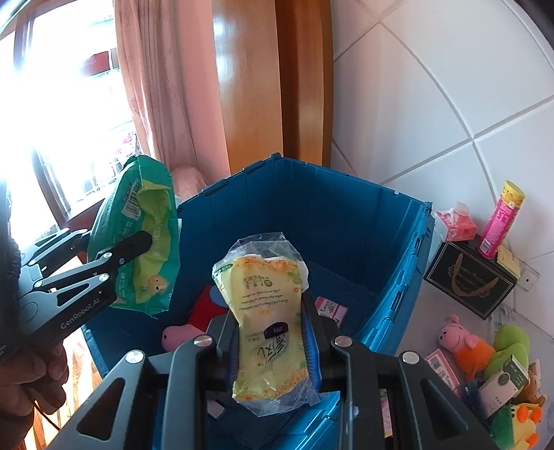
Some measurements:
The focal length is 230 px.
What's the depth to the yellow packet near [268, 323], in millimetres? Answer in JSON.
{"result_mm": 103}
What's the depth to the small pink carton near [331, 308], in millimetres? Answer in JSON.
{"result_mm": 488}
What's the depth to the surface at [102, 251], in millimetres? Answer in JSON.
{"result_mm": 131}
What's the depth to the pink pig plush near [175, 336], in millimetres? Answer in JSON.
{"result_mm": 368}
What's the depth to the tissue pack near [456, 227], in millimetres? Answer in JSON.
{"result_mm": 444}
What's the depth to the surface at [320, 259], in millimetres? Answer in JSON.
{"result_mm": 646}
